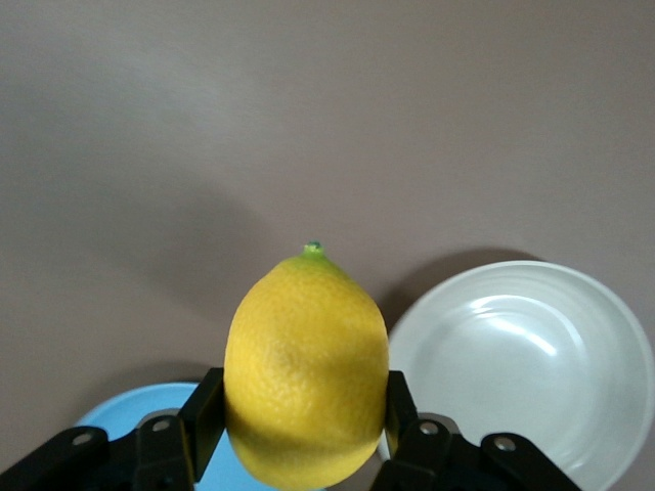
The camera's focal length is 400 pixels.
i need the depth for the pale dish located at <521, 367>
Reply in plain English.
The z-distance from the camera to the pale dish located at <521, 367> is 29.3 cm.
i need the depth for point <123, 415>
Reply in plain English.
The z-distance from the camera to point <123, 415> is 29.0 cm.
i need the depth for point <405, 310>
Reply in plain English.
The z-distance from the camera to point <405, 310> is 29.3 cm.
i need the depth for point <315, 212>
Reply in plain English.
The z-distance from the camera to point <315, 212> is 28.3 cm.
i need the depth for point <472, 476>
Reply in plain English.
The z-distance from the camera to point <472, 476> is 10.2 cm.
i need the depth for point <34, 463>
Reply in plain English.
The z-distance from the camera to point <34, 463> is 9.5 cm.
